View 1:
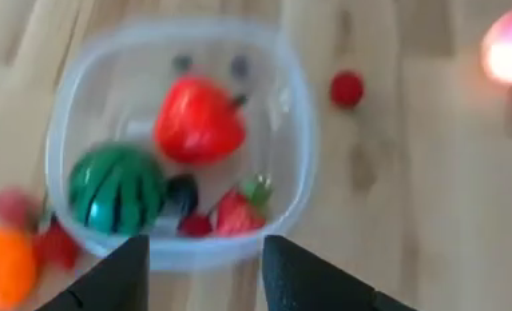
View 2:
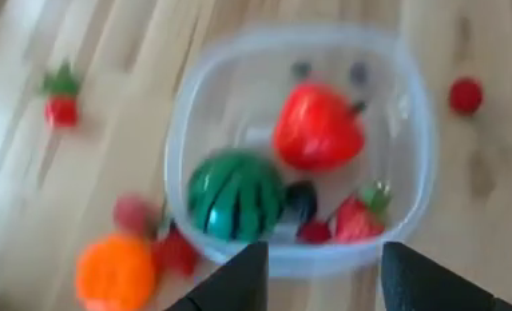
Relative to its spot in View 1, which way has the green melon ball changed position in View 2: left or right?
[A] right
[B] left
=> A
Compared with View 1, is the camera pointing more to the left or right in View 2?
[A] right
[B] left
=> B
